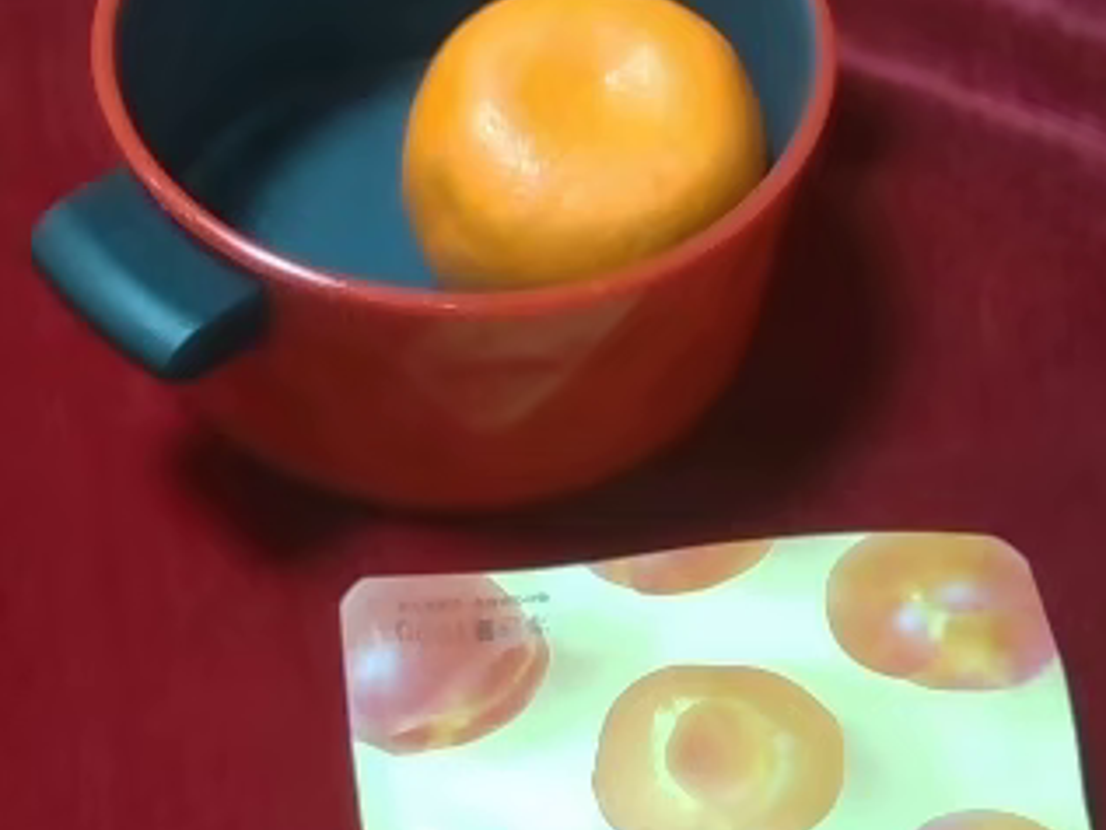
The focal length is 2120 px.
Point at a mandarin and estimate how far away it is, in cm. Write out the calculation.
Position in the image: (579, 131)
Endpoints: (403, 179), (746, 80)
Apparent span = √((746 - 403)² + (179 - 80)²) = 357 px
True span ≈ 7.0 cm
Distance = focal length × true span / apparent span = 2120 × 7.0 / 357 = 41.6 cm
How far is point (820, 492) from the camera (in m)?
0.446
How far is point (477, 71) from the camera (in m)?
0.432
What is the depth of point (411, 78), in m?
0.508
